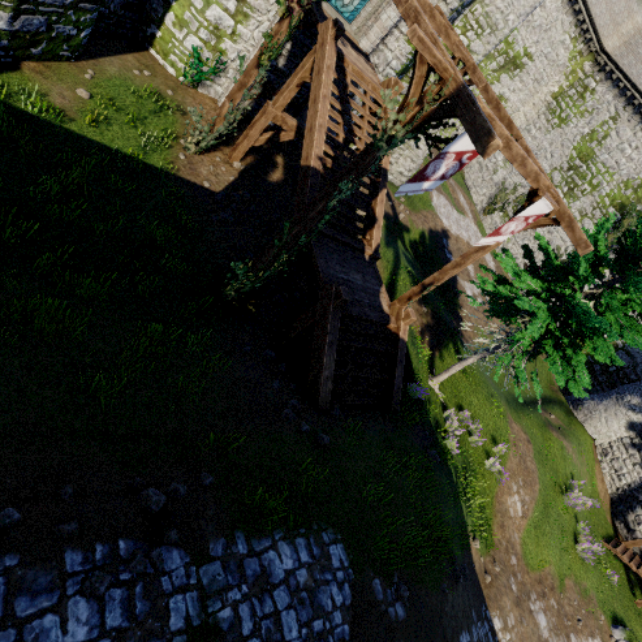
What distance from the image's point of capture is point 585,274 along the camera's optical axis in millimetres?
11964

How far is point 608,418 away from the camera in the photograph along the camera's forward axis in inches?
966

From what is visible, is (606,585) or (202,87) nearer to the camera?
(202,87)

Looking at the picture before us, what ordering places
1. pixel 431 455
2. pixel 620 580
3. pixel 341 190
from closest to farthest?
pixel 341 190
pixel 431 455
pixel 620 580

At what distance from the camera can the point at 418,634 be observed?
24.4ft

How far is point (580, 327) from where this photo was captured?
12.0 m

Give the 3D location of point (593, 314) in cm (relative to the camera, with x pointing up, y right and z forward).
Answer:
(17, 748, 1101)

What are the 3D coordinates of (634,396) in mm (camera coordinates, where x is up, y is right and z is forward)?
(-4571, 18919, 23858)

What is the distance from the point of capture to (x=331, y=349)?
10462mm

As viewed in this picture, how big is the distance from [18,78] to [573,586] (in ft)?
85.7

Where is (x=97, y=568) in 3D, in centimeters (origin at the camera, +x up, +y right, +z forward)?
(-267, -239, 456)

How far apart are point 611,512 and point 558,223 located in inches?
855

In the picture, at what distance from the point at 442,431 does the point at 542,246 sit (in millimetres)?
7152

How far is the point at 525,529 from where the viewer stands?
15.9 metres

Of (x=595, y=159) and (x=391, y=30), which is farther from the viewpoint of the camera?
(x=595, y=159)

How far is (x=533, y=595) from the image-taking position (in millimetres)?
14609

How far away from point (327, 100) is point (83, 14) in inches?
264

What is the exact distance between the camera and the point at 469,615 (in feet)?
33.6

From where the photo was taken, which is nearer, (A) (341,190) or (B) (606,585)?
(A) (341,190)

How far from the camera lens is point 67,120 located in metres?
11.4

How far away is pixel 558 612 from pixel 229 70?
2422cm

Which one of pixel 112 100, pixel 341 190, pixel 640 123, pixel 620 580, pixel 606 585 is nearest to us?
pixel 341 190

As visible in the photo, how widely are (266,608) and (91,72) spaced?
14668 mm
